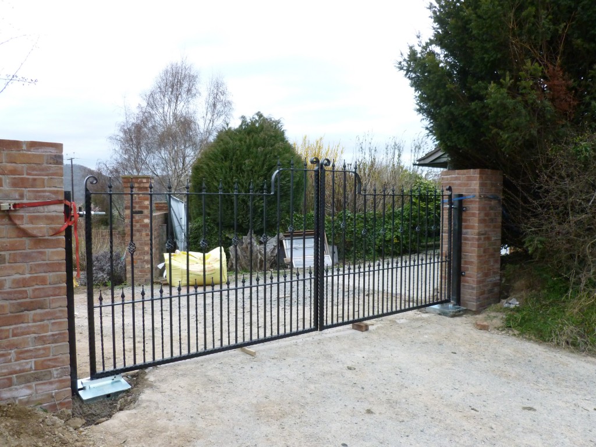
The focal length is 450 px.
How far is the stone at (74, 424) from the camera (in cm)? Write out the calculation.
Edges: (66, 421), (85, 421)
Physical size: about 12.4 cm
Apparent size = 85 - 66 = 19 px
Depth = focal length * physical size / apparent size = 450 * 12.4 / 19 = 293.7 cm
